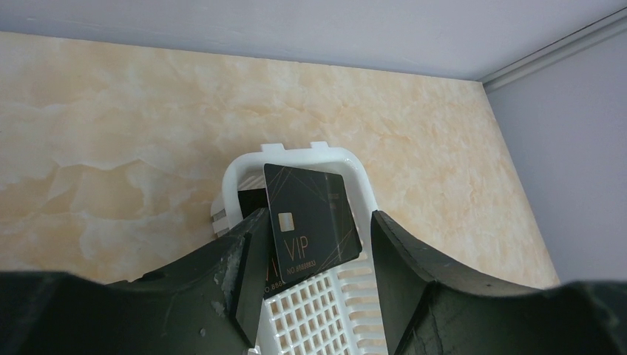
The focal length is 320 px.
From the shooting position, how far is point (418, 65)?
0.412 metres

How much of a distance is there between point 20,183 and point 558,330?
0.584 ft

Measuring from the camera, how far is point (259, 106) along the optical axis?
226mm

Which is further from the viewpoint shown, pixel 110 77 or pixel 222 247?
pixel 110 77

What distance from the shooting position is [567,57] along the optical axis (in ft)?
1.802

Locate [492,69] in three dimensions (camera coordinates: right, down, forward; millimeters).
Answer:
(321, -199, 586)

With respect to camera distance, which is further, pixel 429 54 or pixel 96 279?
pixel 429 54

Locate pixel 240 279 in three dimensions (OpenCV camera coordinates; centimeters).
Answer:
(-2.3, 3.0, 9.5)

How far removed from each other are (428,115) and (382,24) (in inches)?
6.43

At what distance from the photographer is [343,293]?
0.223 metres

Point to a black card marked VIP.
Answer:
(315, 214)

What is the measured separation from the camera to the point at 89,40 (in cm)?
16.3

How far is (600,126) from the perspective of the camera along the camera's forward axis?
53.6 cm

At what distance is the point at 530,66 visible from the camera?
1.900 feet

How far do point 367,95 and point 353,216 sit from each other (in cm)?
15.7

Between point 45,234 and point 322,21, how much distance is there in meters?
0.211

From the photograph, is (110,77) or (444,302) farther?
(110,77)

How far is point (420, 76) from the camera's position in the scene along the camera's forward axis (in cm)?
42.3
